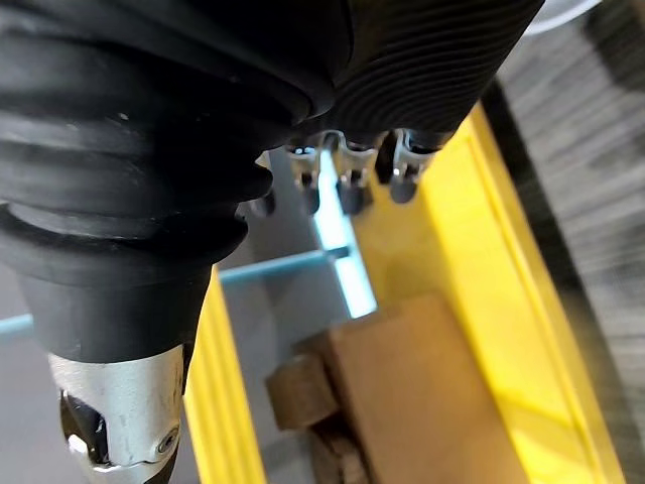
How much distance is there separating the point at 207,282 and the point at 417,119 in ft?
0.262

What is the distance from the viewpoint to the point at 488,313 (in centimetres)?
56.3

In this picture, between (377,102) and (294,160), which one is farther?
(294,160)

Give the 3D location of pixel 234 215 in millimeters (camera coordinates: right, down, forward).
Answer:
(-19, -9, 72)

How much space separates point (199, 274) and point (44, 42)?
0.044 metres

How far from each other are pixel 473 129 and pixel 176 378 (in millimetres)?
595

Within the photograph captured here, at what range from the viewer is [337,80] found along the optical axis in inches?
2.65

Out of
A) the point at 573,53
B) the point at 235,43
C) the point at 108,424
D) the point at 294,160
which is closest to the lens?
the point at 235,43

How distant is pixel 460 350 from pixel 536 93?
0.526 m

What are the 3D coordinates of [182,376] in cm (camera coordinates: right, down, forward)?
(-3.6, 3.3, 8.3)

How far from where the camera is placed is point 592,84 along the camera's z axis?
0.506 metres

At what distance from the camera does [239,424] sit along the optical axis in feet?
1.039

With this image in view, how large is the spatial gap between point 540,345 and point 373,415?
29.7 cm

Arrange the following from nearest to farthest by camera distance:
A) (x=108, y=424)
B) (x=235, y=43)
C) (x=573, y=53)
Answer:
(x=235, y=43) → (x=108, y=424) → (x=573, y=53)

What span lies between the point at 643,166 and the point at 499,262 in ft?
0.866

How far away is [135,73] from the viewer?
41mm

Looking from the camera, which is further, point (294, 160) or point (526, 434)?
point (526, 434)

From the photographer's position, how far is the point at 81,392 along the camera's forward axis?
0.067 metres

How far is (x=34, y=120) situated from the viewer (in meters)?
0.039

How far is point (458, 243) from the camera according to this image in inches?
23.06

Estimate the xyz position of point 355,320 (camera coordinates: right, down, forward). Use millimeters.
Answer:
(73, 120, 555)

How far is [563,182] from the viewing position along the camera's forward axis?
57.8cm

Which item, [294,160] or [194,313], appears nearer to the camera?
[194,313]
